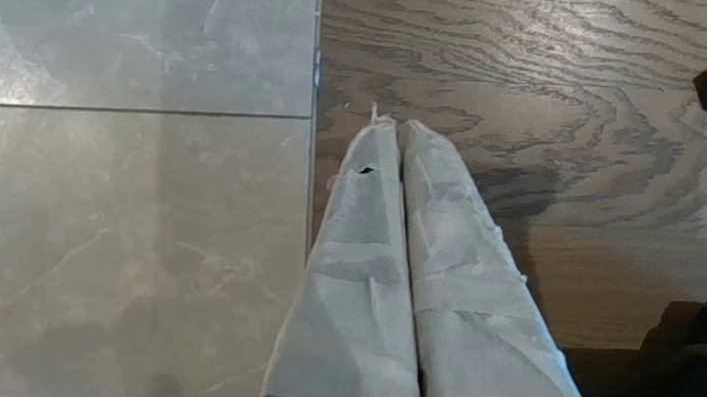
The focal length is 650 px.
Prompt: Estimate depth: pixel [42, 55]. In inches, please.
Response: Approx. 23.0 inches.

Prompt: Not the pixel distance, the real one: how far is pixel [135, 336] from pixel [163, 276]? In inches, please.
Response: Approx. 2.5 inches.

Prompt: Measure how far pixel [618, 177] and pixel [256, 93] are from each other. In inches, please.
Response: Approx. 13.3 inches.

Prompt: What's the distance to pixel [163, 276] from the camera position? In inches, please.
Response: Approx. 23.6 inches.

